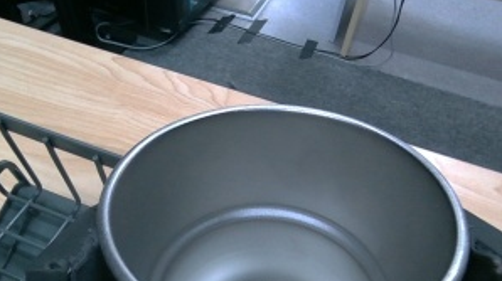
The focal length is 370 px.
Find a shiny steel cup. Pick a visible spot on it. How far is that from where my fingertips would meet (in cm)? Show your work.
Where the fingertips would meet: pixel (269, 216), depth ~ 11.2 cm
Shiny steel cup: pixel (283, 224), depth ~ 11.8 cm
Ahead = object depth - fingertip depth = 11.8 - 11.2 = 0.6 cm
Right of the fingertips ~ 0.5 cm
Down from the fingertips ~ 0.3 cm
Straight-line distance = sqrt(ahead**2 + right**2 + down**2) = sqrt(0.6**2 + 0.5**2 + 0.3**2) = 0.8 cm
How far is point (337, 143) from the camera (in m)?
0.10
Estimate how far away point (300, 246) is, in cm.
11.9
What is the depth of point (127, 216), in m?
0.08
